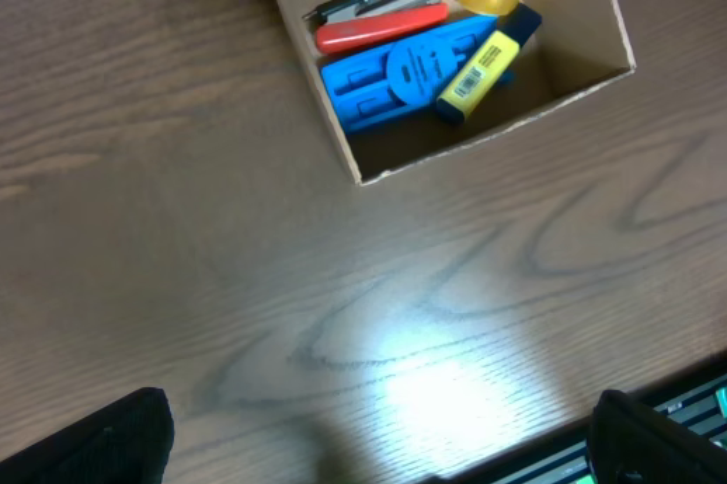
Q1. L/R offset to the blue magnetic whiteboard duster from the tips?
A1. Right by 0.9 cm

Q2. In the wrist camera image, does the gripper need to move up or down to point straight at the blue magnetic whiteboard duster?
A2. Up

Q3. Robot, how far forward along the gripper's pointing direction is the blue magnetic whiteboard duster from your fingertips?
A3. Approximately 29.0 cm

